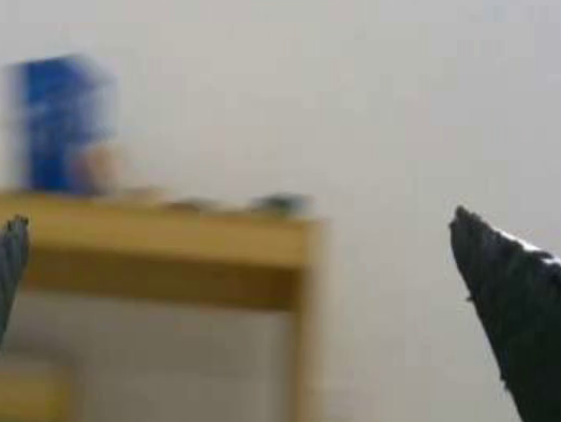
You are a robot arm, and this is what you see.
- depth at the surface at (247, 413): 5.9 feet
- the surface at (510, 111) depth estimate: 6.5 feet
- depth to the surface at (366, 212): 6.2 feet
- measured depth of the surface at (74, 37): 5.8 feet
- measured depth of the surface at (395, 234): 6.3 feet
